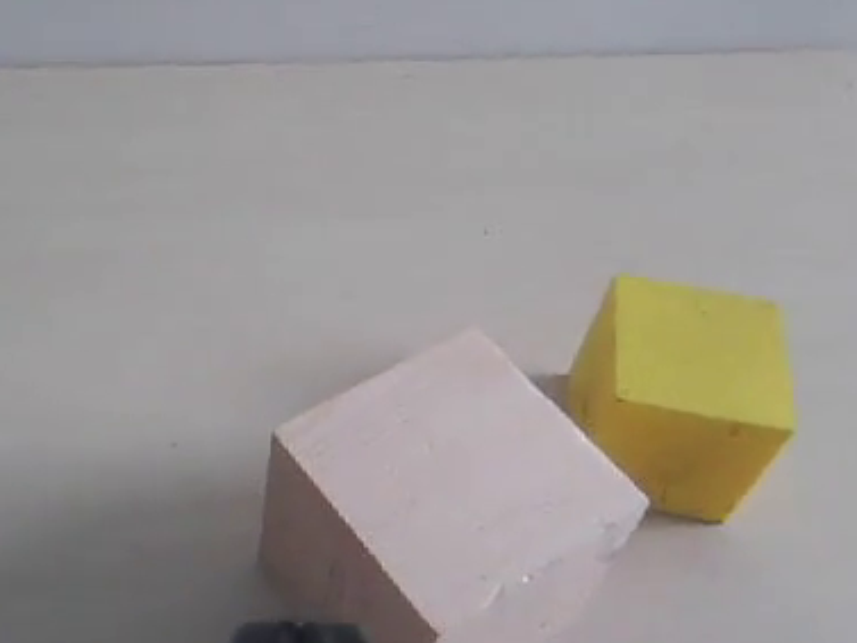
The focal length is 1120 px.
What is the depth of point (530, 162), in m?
0.537
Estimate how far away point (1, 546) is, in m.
0.385
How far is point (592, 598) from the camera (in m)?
0.396
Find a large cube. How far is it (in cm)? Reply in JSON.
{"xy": [451, 510], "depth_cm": 31.9}
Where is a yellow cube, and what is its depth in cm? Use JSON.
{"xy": [683, 391], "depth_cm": 38.1}
